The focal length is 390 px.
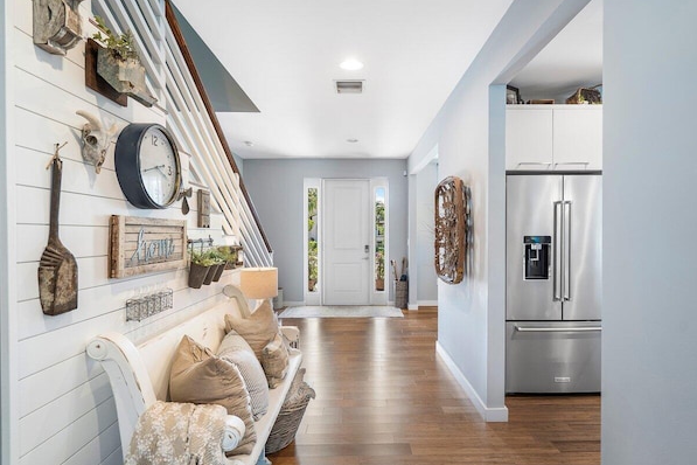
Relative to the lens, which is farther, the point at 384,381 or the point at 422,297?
the point at 422,297

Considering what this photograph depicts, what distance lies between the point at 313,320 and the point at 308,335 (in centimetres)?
85

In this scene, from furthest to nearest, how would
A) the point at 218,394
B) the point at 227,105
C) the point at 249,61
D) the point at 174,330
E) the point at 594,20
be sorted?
1. the point at 227,105
2. the point at 249,61
3. the point at 594,20
4. the point at 174,330
5. the point at 218,394

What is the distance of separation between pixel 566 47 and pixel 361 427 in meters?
3.00

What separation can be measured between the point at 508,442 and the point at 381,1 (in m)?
2.81

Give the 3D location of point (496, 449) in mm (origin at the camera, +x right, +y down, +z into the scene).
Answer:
(920, 1345, 2394)

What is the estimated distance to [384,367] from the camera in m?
3.86

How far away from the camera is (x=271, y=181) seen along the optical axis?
23.1 ft

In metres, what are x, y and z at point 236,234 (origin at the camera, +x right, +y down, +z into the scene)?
(-0.90, 0.01, 3.15)

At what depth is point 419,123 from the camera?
15.4 ft

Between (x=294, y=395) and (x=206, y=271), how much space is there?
3.21 ft

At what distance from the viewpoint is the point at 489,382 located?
9.05 ft

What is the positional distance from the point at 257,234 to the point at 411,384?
1988mm

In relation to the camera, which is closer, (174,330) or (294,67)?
(174,330)

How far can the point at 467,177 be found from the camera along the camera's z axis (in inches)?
130

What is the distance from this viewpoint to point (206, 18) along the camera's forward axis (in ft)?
8.00

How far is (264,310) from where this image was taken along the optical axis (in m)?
2.48

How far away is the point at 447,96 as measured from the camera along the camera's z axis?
3.80 metres

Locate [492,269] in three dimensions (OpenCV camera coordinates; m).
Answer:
(1.02, 0.26, 2.77)

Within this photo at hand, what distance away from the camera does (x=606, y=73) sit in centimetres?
145

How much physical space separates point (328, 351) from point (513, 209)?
2.53 metres

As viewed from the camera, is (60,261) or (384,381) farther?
(384,381)

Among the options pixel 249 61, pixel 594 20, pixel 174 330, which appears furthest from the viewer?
pixel 249 61
